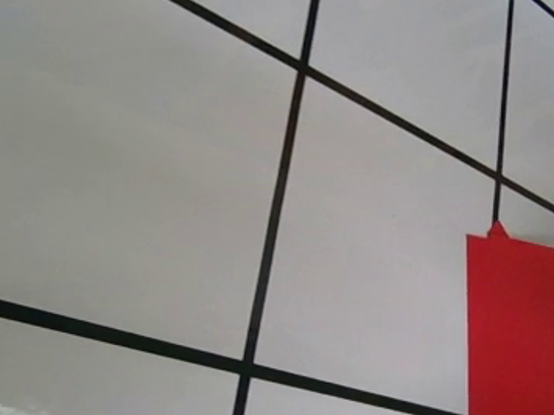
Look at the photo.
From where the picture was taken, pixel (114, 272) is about 15.8 cm away.
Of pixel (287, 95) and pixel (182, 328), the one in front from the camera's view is pixel (182, 328).
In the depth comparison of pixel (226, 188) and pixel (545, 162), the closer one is pixel (226, 188).
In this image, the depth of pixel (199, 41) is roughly 18.9 cm.
